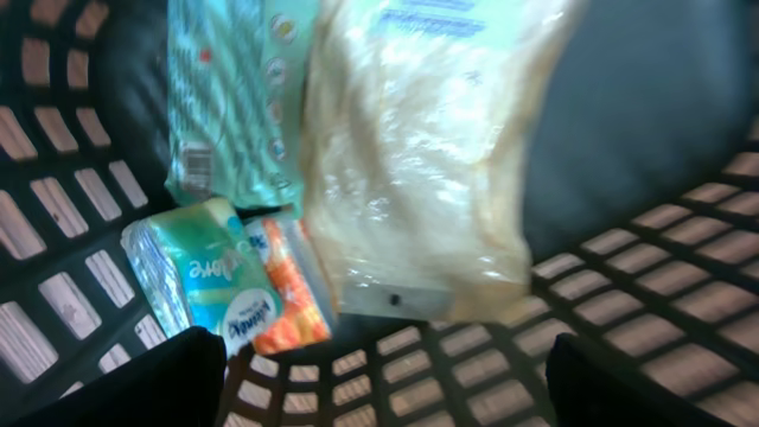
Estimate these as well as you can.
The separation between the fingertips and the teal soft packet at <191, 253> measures 12 cm.
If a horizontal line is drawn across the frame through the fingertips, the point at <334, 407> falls below it.
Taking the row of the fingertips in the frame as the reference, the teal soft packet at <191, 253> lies above it.
